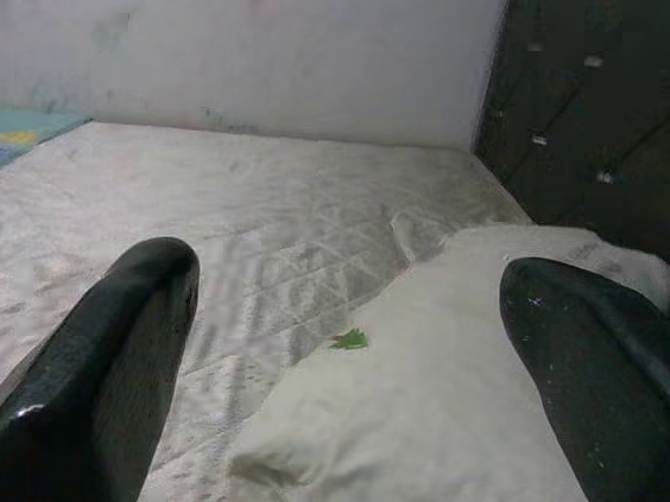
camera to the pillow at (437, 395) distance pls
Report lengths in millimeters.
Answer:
Depth: 397mm.
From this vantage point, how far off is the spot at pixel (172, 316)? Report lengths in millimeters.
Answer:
Somewhere near 85mm.
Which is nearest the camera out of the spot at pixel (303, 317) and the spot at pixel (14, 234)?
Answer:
That would be the spot at pixel (303, 317).
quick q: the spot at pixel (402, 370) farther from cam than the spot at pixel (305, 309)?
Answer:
No
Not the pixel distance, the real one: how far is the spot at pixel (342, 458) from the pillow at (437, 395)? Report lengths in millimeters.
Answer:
It comes to 91mm.
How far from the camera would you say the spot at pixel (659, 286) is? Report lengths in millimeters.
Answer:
I'd estimate 629mm.
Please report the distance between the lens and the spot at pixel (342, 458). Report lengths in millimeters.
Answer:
Roughly 382mm.
